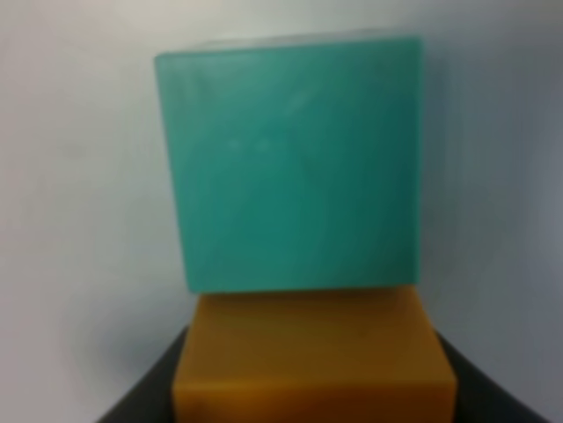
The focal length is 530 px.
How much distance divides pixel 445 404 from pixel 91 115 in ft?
0.319

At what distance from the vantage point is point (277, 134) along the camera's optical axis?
0.292 ft

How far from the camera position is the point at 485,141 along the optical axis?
0.410 feet

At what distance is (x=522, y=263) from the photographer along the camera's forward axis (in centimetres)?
13.4

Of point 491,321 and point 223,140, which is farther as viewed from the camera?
point 491,321

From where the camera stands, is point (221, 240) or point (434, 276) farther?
point (434, 276)

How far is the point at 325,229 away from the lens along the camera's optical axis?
94mm

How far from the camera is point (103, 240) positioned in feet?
0.440

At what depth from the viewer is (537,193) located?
12.9 cm

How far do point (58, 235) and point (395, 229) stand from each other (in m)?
0.086

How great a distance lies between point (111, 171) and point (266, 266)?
2.12 inches

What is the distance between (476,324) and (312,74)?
87 mm

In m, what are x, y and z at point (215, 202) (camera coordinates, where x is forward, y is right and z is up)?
(0.093, -0.011, 0.002)

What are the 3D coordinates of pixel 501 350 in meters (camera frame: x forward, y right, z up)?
(0.111, 0.046, -0.028)

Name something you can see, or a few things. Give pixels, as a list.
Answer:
- loose orange cube (313, 352)

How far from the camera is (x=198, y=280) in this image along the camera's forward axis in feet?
0.322

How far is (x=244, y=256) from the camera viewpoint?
9.6cm

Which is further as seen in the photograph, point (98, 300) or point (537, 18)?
point (98, 300)
